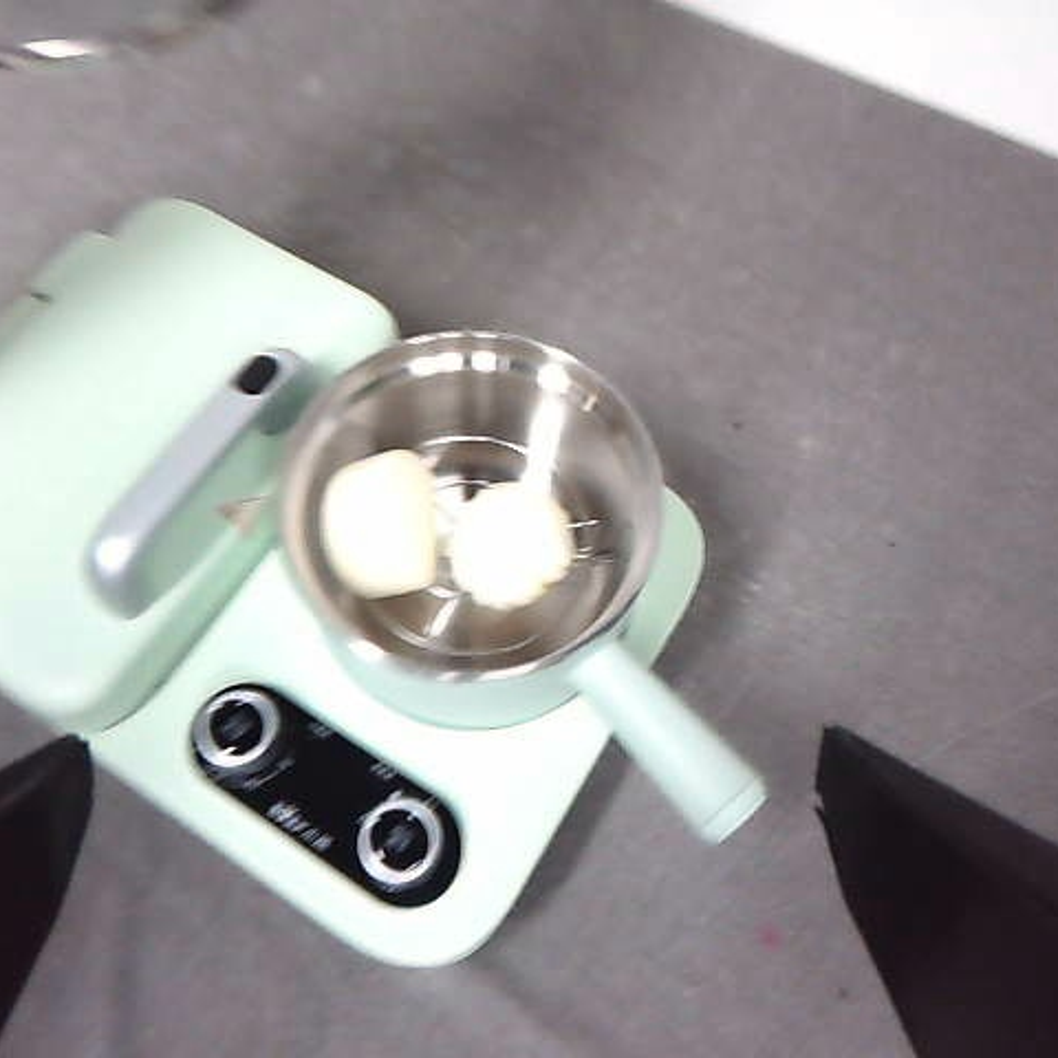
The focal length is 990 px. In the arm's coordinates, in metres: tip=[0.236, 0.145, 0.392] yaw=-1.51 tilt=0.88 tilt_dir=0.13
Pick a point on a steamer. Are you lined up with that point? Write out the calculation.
Steamer: at (393, 358)
Where the gripper would land, going straight down: (509, 997)
Error right in the image ≈ -0.041 m
Error up in the image ≈ 0.223 m
Image right, in the arm's axes = (cos(yaw), sin(yaw)) = (cos(-1.51), sin(-1.51)) = (0.061, -0.998)
Image up, in the arm's axes = (-sin(yaw), cos(yaw)) = (0.998, 0.061)
Move = error right * image right + error up * image up = -0.041 * (0.061, -0.998) + 0.223 * (0.998, 0.061) = (0.220, 0.055) m
New position = tip + move = (0.236, 0.145) + (0.220, 0.055) = (0.456, 0.200) m
Length of the move = sqrt(0.220^2 + 0.055^2) = 0.227 m
Lined up (within 0.02 m)? 0.227 >= 0.02, so no
